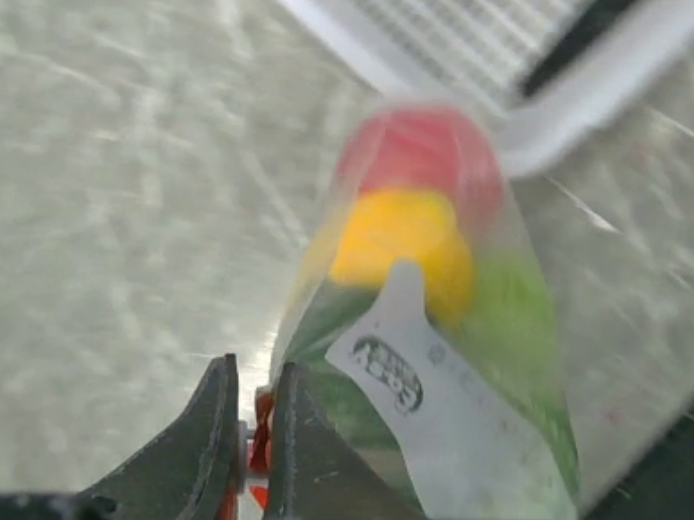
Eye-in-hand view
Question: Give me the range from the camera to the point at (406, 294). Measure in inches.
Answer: ~8.2 inches

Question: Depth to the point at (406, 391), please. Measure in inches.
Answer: ~7.4 inches

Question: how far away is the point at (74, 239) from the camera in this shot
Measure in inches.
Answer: ~20.5 inches

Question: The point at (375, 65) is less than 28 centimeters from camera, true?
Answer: no

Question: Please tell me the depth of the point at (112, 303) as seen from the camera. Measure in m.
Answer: ~0.513 meters

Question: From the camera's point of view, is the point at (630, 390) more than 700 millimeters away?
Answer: no

